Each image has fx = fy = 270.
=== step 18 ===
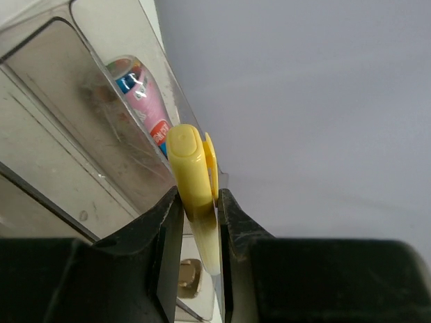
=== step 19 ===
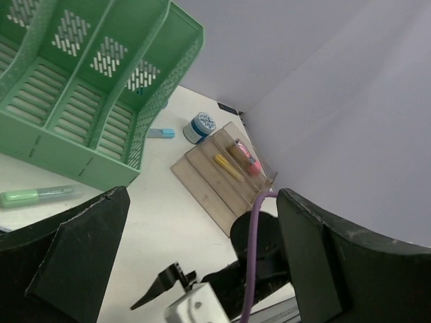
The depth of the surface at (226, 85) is 0.988 m.
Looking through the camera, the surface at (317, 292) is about 0.094 m away.
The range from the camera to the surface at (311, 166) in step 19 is 0.933 m.
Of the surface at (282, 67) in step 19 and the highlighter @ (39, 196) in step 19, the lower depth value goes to the highlighter @ (39, 196) in step 19.
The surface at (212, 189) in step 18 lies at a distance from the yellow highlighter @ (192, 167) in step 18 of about 0.023 m.
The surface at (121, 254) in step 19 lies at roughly 0.464 m from the camera.
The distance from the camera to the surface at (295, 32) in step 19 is 0.875 m.
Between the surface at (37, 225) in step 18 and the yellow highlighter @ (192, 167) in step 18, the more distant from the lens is the surface at (37, 225) in step 18.
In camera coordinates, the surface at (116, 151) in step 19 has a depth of 0.574 m.
